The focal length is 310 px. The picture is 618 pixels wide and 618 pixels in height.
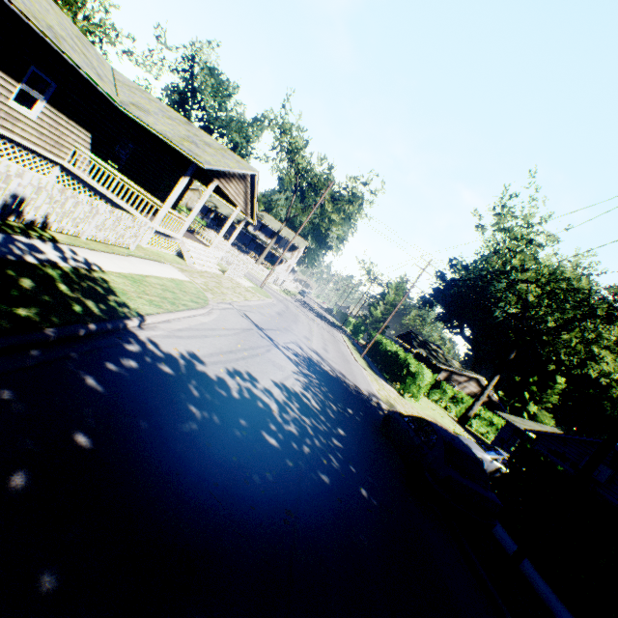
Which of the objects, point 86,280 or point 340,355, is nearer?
point 86,280

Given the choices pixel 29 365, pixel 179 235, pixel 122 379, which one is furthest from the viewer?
pixel 179 235

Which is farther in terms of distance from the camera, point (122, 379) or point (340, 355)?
point (340, 355)

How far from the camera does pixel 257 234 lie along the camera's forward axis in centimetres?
5947

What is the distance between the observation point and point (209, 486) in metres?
3.95

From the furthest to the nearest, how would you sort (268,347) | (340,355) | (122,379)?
(340,355) > (268,347) > (122,379)

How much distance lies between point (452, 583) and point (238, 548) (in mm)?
4495

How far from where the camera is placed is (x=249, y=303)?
1808 centimetres

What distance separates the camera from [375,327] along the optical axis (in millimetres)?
74438

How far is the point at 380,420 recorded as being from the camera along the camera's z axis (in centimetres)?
1285

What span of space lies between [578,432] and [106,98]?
283 feet

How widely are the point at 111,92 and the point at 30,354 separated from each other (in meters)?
14.0

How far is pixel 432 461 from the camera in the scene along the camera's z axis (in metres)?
7.97

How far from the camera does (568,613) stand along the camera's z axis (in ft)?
23.6

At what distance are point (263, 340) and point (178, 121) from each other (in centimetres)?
1351

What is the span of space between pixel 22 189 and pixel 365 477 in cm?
1022

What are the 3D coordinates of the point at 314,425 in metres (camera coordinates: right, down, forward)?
(0.14, 2.98, 7.93)

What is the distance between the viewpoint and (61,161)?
1357cm

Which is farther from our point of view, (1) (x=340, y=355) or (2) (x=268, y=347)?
(1) (x=340, y=355)

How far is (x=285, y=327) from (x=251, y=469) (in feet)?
45.5

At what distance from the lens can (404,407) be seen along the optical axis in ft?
64.7

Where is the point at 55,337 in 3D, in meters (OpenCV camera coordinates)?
(-3.72, 0.42, 4.54)

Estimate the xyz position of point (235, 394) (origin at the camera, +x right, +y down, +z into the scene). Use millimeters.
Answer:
(-1599, 1850, 6688)
